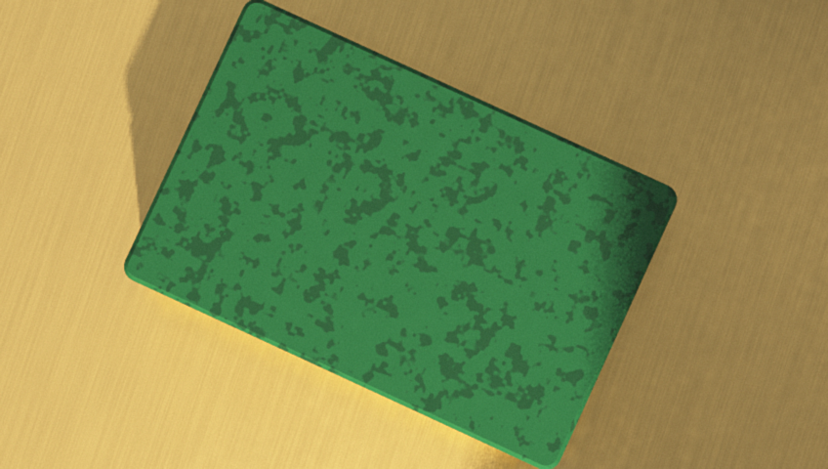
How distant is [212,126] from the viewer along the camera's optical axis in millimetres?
369

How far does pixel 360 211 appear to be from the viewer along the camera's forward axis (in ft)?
1.209

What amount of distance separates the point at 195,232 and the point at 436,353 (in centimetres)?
5.8

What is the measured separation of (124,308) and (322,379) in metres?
0.049

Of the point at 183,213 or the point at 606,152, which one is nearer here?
the point at 183,213

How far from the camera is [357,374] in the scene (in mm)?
367

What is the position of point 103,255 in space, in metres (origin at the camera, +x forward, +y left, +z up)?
(0.398, 0.072, -0.005)

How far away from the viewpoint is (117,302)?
397 mm

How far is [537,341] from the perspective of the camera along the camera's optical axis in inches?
14.46

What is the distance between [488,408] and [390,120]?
0.065 meters

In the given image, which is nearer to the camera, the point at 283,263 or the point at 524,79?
the point at 283,263

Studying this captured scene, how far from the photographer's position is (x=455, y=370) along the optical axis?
0.367 metres

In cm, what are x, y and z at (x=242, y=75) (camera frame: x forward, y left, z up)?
(37.0, 3.7, 3.4)

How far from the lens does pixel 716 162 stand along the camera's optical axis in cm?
39.9

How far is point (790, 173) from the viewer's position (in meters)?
0.398

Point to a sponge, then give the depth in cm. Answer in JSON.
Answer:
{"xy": [400, 234], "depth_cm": 36.8}

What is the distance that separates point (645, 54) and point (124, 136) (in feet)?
0.401
